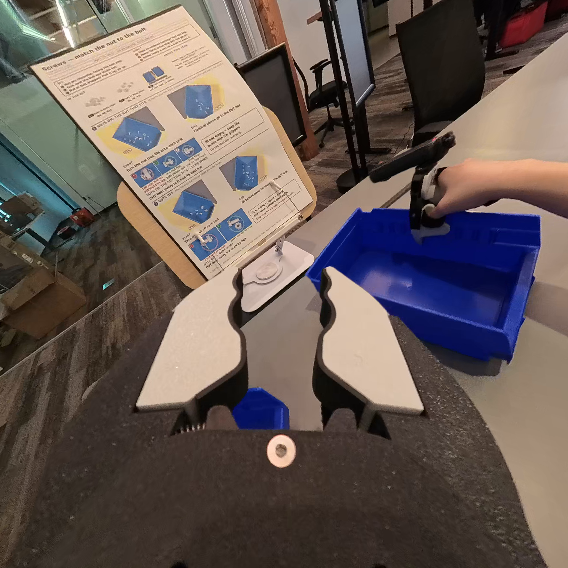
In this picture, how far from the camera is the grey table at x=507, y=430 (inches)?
11.0 in
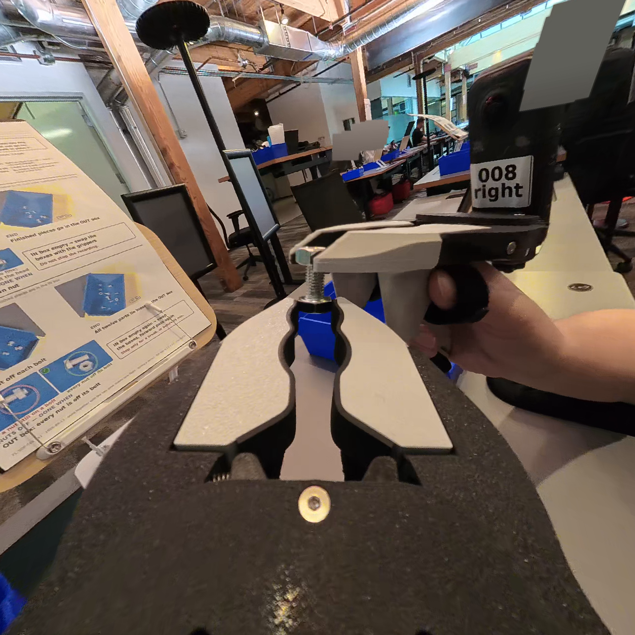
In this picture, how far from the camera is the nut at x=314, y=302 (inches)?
4.9 in
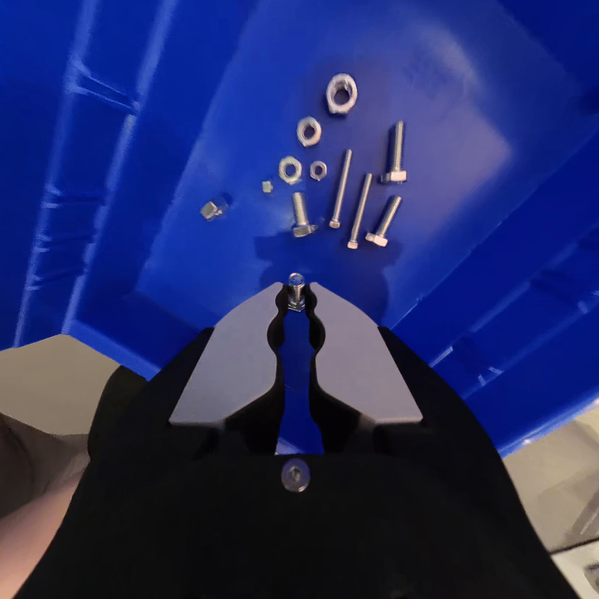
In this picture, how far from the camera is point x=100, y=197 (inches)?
4.9 in
